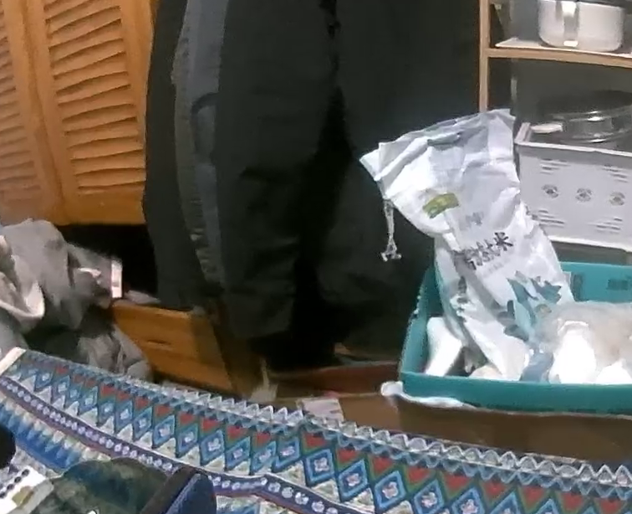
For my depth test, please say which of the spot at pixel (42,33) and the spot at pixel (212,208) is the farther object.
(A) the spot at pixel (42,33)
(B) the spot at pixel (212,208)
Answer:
A
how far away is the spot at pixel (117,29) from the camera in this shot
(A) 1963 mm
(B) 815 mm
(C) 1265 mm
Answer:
B
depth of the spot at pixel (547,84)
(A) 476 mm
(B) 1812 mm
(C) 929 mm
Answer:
C
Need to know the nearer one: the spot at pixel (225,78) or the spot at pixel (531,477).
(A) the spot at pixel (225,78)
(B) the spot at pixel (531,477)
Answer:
B
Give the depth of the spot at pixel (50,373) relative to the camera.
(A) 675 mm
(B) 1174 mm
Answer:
A
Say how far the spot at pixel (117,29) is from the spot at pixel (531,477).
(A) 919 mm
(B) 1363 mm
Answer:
A
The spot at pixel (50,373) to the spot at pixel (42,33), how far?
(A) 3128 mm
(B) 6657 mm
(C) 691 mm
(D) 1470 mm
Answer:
C
